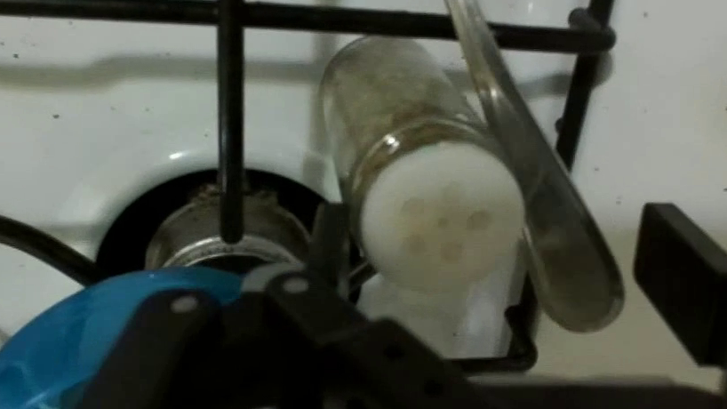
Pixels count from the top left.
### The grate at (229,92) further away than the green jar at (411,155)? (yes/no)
yes

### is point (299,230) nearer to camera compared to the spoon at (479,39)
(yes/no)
no

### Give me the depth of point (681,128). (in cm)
approximately 22.3 centimeters

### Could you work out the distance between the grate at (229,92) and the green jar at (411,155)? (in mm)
approximately 54 millimeters

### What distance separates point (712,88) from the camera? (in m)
approximately 0.217 meters

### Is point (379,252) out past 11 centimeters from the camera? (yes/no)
yes

